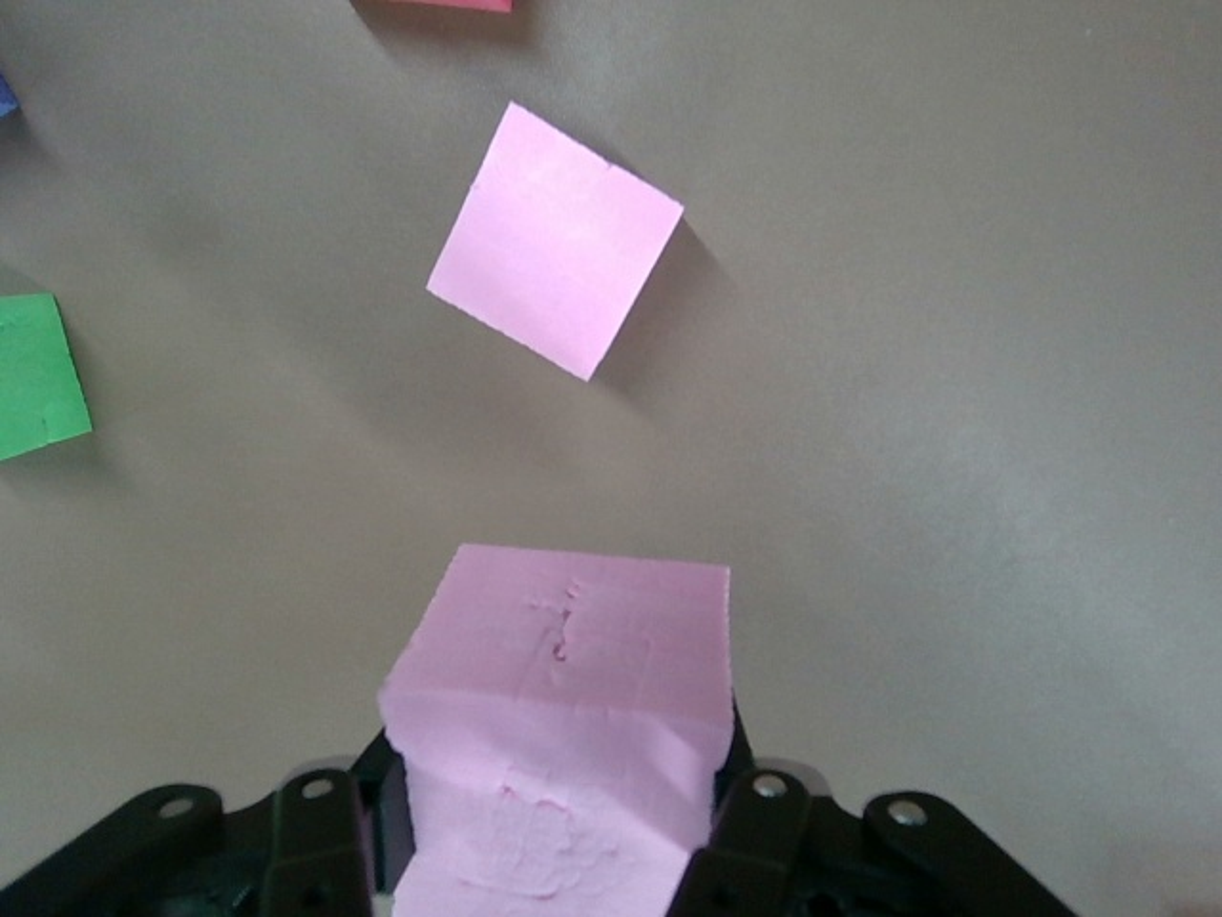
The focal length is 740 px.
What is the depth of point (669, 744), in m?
0.126
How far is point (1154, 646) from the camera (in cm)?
31.6
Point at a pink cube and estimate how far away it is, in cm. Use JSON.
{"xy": [564, 661], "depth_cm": 13.9}
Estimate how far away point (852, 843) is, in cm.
10.8
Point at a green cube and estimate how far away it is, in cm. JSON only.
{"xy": [37, 377], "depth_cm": 29.7}
